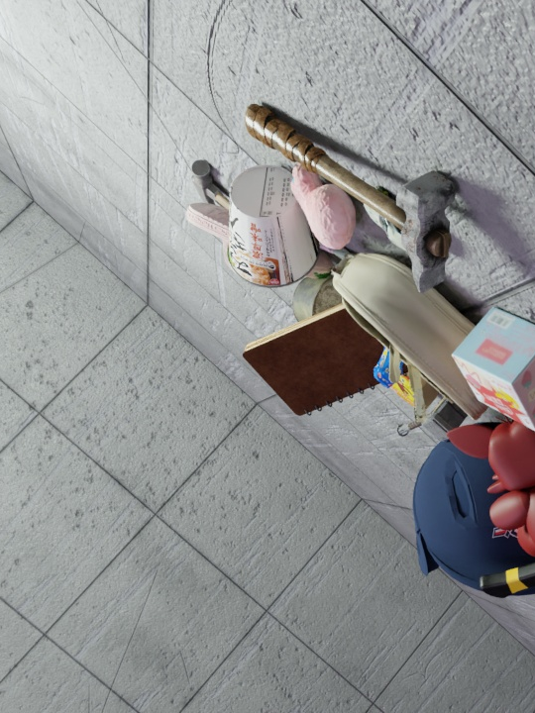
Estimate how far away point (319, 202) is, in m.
1.044
